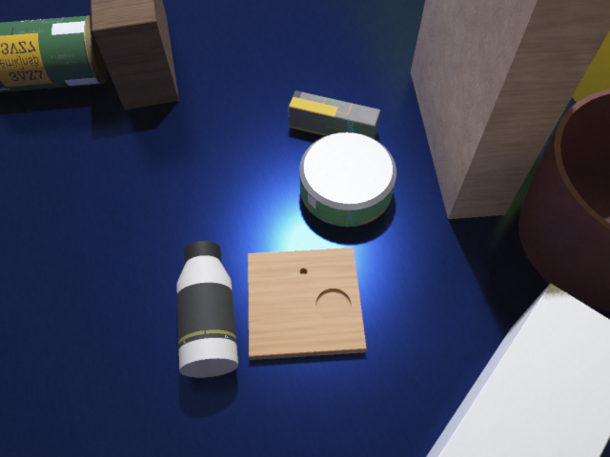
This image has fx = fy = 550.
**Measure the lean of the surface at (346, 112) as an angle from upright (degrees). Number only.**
90

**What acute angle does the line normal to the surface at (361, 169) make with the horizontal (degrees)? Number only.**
90

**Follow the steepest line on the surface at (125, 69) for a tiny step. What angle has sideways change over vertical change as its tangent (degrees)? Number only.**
0

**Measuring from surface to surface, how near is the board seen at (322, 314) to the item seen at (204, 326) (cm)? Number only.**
1.0

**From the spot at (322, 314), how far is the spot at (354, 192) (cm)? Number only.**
10.6

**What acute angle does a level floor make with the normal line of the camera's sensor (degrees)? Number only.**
59

